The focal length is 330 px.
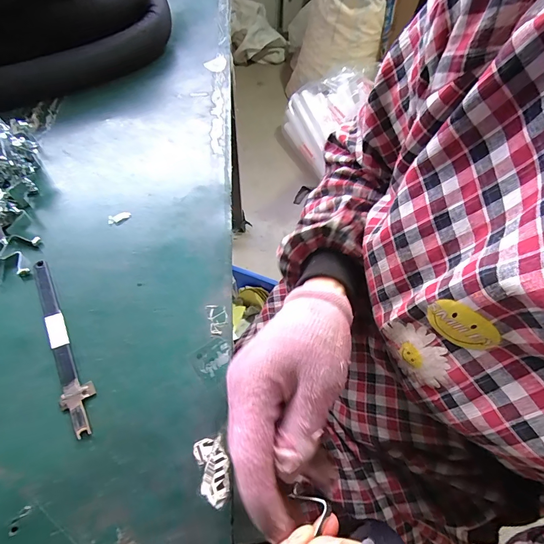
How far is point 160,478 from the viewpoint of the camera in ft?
0.753

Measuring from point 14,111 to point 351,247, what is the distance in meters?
0.512

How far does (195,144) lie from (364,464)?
0.422 meters

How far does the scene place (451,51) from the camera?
19.5 cm

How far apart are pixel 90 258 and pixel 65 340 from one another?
8.9 centimetres

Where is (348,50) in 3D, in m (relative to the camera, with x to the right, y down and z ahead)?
(0.352, -1.011, 1.505)

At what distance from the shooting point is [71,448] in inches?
9.32

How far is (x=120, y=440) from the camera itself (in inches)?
9.46

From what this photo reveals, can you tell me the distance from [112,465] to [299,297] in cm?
17.7

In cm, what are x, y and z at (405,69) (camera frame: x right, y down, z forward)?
(10.8, -16.4, 26.6)

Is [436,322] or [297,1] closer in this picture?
[436,322]

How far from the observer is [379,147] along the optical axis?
298mm

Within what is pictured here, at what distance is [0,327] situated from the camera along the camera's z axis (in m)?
0.290

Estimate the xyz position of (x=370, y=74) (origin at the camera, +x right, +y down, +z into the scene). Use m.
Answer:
(0.443, -0.895, 1.487)

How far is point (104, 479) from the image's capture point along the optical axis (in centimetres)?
22.8

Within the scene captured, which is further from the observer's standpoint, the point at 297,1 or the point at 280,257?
the point at 297,1

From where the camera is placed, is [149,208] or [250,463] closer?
[250,463]

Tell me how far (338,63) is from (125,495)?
70.10 inches

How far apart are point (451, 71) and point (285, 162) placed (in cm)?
133.9

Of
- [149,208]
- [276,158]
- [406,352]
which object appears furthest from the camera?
[276,158]

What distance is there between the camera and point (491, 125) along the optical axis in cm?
18.1

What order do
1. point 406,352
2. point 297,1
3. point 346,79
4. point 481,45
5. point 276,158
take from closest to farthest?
1. point 481,45
2. point 406,352
3. point 346,79
4. point 276,158
5. point 297,1

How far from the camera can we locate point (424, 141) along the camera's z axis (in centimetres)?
22.8
